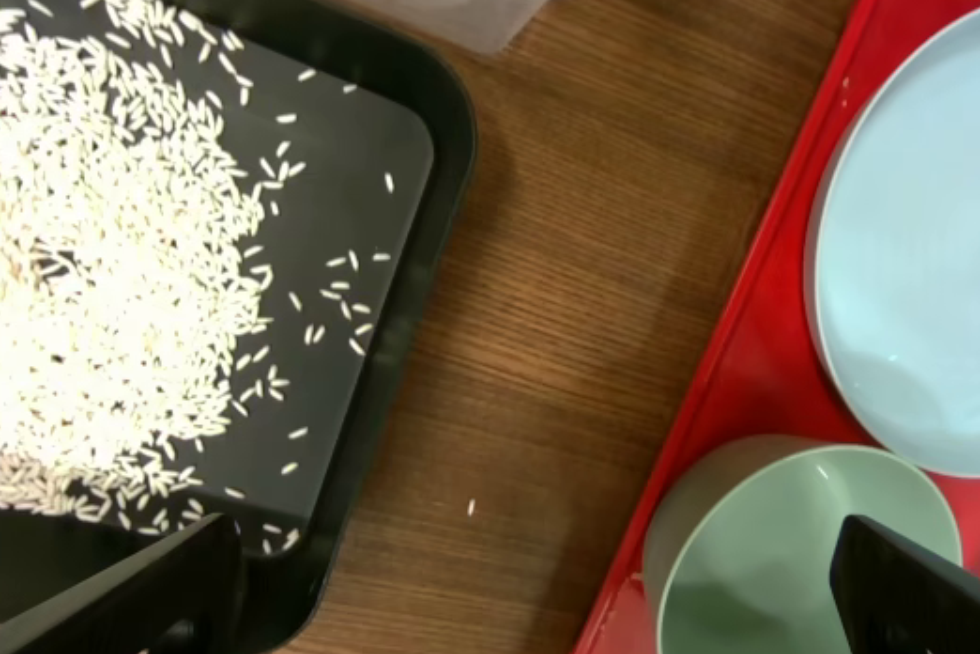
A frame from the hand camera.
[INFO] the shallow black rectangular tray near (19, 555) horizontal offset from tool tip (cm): left by 16.2
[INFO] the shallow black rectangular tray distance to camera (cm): 18.7
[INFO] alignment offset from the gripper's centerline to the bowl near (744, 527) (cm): right by 8.3 and down by 11.0
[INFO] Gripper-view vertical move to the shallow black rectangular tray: down
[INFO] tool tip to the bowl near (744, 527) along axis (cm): 11.9
